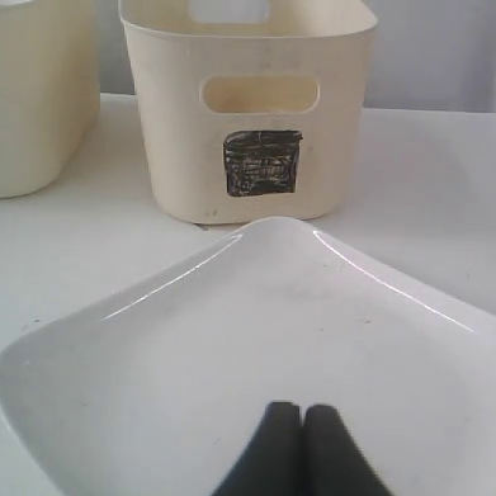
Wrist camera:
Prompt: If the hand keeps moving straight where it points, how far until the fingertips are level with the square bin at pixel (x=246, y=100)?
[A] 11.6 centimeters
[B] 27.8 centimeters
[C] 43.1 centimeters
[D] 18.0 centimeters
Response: C

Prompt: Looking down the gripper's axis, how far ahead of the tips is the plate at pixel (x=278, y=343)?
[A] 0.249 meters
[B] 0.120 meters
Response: A

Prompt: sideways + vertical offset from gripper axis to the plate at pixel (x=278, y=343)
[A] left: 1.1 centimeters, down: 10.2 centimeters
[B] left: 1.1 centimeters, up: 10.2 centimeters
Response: A

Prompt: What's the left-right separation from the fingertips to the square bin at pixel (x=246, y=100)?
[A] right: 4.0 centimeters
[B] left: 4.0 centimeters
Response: B

